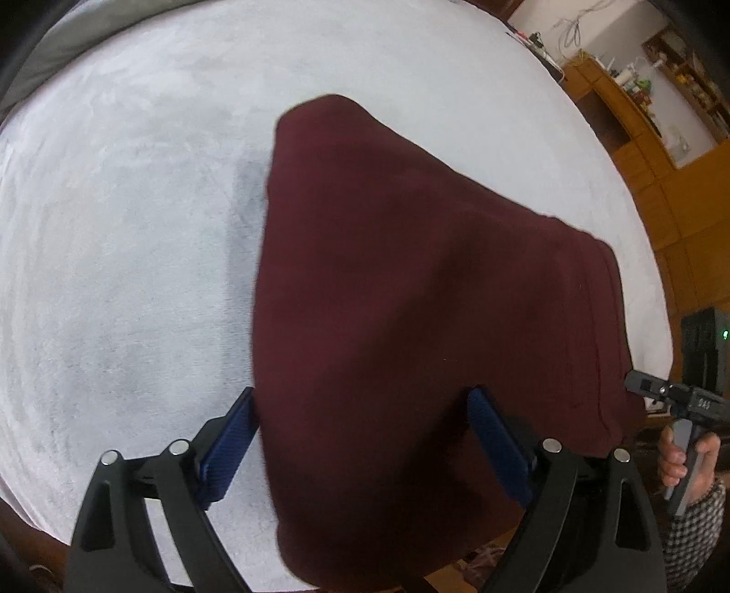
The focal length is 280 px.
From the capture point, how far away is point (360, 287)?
11.5 centimetres

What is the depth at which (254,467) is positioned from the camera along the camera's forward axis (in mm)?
120

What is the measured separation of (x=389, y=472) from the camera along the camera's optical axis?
10.0 cm

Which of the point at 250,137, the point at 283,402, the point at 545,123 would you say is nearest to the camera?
the point at 283,402

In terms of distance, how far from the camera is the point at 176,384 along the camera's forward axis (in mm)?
115

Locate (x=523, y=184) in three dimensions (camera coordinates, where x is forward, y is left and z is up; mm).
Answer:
(250, -178, 141)

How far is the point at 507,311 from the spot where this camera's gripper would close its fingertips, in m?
0.085

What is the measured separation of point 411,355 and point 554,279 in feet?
0.394

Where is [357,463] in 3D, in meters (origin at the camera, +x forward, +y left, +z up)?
(0.098, 0.002, -0.058)

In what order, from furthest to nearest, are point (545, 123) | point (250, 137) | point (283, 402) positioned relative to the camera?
point (545, 123) > point (250, 137) > point (283, 402)

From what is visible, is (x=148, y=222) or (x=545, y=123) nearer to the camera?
(x=148, y=222)

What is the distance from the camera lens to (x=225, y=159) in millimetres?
148

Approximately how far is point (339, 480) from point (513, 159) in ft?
1.150

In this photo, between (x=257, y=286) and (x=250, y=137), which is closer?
(x=257, y=286)

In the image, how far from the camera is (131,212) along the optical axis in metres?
0.120

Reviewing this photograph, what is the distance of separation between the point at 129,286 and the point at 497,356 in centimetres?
19.8

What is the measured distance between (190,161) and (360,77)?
20.1 centimetres

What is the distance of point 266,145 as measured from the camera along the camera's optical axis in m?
0.160

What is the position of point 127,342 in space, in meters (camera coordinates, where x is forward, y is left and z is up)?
(0.109, 0.123, -0.016)

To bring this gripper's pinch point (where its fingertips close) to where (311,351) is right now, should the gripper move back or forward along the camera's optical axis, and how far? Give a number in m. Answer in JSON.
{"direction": "back", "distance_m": 0.023}

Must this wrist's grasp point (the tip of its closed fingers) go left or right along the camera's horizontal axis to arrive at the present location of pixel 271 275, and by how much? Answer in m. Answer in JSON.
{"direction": "left", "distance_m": 0.039}

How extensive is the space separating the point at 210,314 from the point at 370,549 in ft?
0.445

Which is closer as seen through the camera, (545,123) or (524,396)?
(524,396)

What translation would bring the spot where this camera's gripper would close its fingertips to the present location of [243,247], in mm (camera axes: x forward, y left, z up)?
(11, 64, 70)

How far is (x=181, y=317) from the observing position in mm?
123

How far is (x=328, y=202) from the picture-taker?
0.397ft
